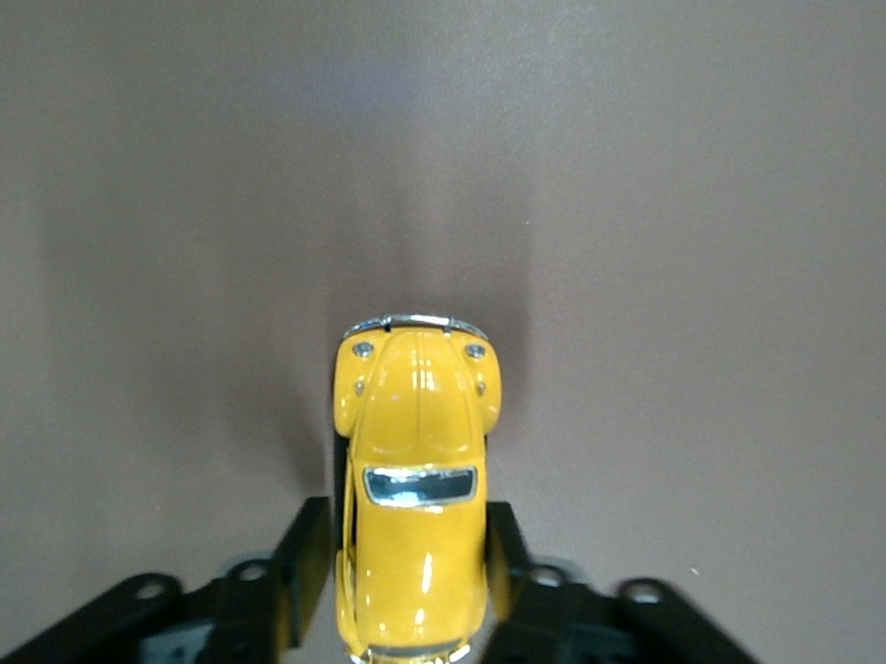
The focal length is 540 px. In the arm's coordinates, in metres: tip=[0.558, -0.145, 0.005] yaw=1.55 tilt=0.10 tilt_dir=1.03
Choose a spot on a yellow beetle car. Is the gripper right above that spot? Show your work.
Yellow beetle car: at (414, 484)
Spot straight below the gripper: (411, 529)
Gap right in the picture ≈ 0.001 m
Gap up in the picture ≈ 0.025 m
Picture right, in the arm's axes = (cos(yaw), sin(yaw)) = (cos(1.55), sin(1.55)) = (0.021, 1.000)
Picture up, in the arm's axes = (-sin(yaw), cos(yaw)) = (-1.000, 0.021)
Move = gap right · picture right + gap up · picture up = 0.001 · (0.021, 1.000) + 0.025 · (-1.000, 0.021) = (-0.025, 0.002) m
Goal = tip + move = (0.558, -0.145) + (-0.025, 0.002) = (0.533, -0.143) m
Distance to move = √((-0.025)² + 0.002²) = 0.025 m
Lined up (within 0.02 m)? 0.025 ≥ 0.02, so no
